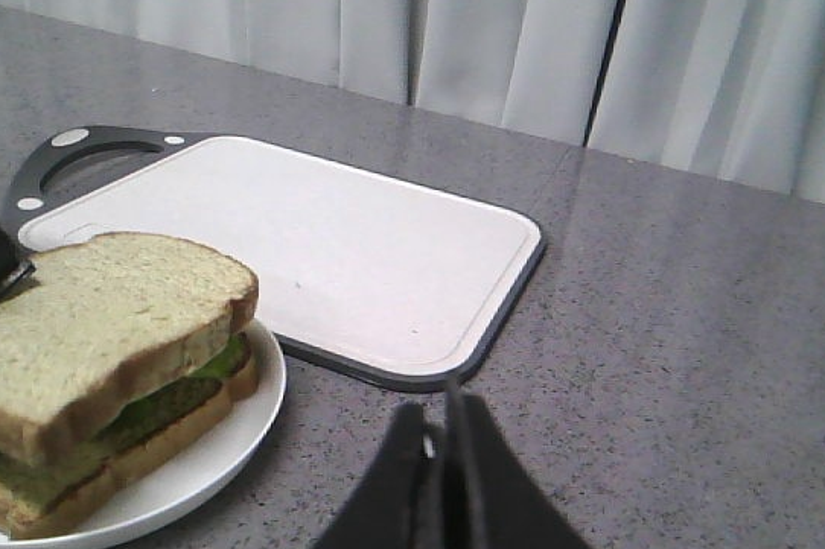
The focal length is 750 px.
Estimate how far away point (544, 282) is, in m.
0.525
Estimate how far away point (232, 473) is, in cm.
31.5
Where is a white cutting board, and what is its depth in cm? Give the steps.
Pixel: (340, 248)
Opposite edges: (80, 197), (507, 315)
Span in the image = √((507 - 80)² + (315 - 197)²) = 443 px
Physical span ≈ 31.2 cm
Depth = focal length · physical span / span in the image = 750 · 31.2 / 443 = 52.8 cm
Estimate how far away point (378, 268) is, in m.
0.502
